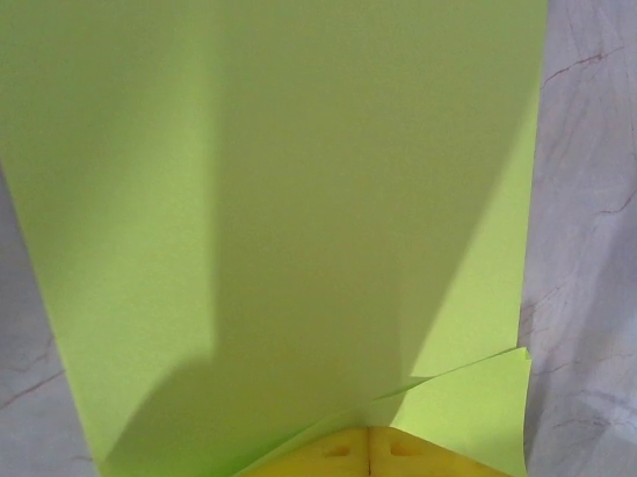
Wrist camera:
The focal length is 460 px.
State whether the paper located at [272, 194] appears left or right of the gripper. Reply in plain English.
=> Relative to the end effector, the paper located at [272, 194] falls on the left.
